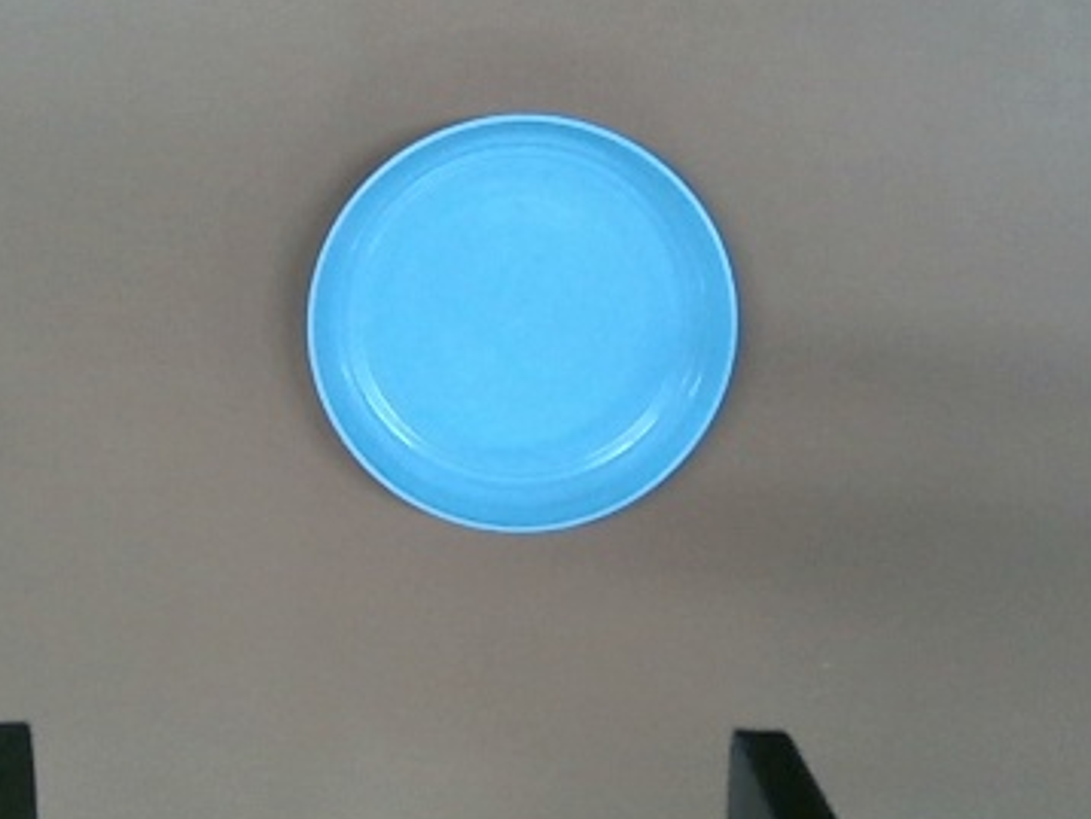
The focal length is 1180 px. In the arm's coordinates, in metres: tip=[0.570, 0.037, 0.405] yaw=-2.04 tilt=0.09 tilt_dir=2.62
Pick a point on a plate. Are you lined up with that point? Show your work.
Plate: pixel (519, 299)
Where the gripper would land: (443, 281)
Offset right in the picture ≈ 0.036 m
Offset up in the picture ≈ -0.009 m
Picture right, in the arm's axes = (cos(yaw), sin(yaw)) = (cos(-2.04), sin(-2.04)) = (-0.452, -0.892)
Picture up, in the arm's axes = (-sin(yaw), cos(yaw)) = (0.892, -0.452)
Move = offset right × picture right + offset up × picture up = 0.036 × (-0.452, -0.892) + (-0.009) × (0.892, -0.452) = (-0.024, -0.028) m
New position = tip + move = (0.570, 0.037) + (-0.024, -0.028) = (0.546, 0.009) m
Distance to move = √((-0.024)² + (-0.028)²) = 0.037 m
Lined up (within 0.02 m)? 0.037 ≥ 0.02, so no
